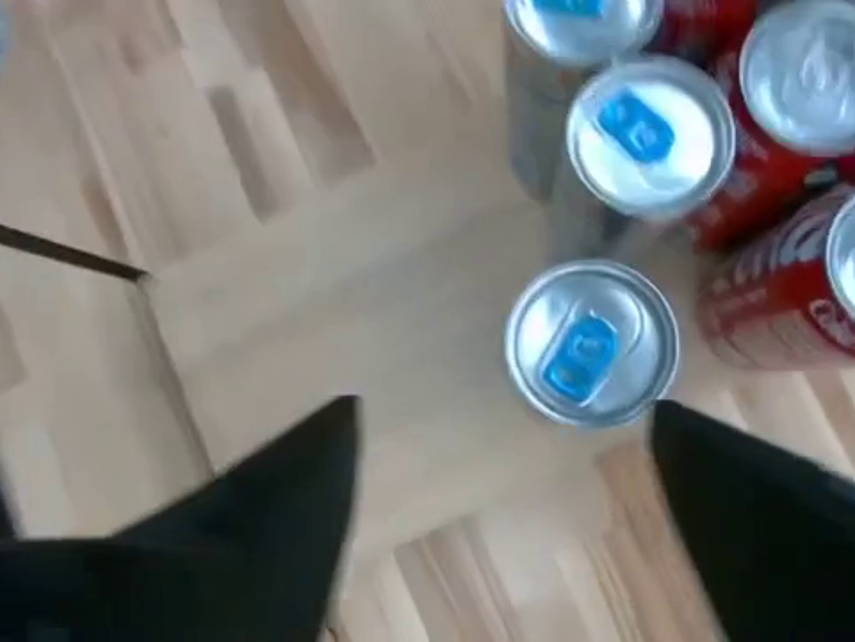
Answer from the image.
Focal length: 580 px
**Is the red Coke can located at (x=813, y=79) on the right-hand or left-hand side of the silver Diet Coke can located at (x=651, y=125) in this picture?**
right

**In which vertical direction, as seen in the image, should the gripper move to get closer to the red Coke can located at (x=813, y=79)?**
up

